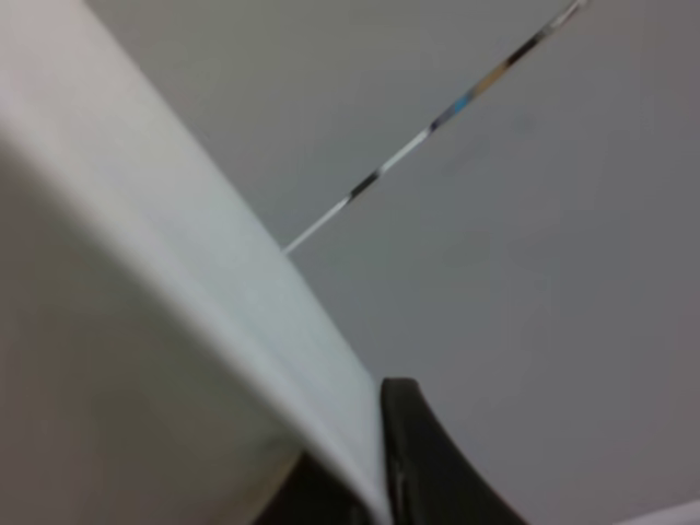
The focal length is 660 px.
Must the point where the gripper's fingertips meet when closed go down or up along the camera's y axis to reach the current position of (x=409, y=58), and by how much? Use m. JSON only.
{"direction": "up", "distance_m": 0.206}

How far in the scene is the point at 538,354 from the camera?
0.66m

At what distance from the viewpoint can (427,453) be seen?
0.301 feet

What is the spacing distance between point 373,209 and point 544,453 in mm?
330

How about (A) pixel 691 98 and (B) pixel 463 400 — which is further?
(B) pixel 463 400

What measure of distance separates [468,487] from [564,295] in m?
0.58

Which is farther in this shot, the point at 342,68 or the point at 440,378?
the point at 440,378

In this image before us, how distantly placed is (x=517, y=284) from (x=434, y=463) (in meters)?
0.57

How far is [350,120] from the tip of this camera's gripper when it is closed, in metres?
0.50

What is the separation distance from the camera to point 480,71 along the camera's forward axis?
0.55 meters

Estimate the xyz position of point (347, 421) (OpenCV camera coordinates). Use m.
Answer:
(0.000, 0.024, 0.101)

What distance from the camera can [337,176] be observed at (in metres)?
0.62

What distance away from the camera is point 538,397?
68.7 cm

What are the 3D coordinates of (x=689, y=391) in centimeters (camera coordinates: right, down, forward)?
(33.3, 12.0, 64.8)

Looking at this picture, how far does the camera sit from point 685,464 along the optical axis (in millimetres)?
688

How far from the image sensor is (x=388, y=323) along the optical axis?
683 mm

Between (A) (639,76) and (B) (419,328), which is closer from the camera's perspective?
(A) (639,76)

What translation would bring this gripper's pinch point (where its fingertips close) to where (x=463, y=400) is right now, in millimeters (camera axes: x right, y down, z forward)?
(119, 112, 588)

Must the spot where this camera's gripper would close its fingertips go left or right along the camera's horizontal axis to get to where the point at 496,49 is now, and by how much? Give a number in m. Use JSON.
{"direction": "right", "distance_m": 0.117}

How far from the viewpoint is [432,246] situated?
2.080ft

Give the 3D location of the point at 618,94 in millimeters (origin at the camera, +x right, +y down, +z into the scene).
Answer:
(220, -140, 540)

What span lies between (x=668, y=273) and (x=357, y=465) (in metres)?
0.59

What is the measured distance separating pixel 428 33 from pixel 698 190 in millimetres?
263

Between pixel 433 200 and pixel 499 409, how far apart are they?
0.24 metres

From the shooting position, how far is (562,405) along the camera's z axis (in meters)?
0.69
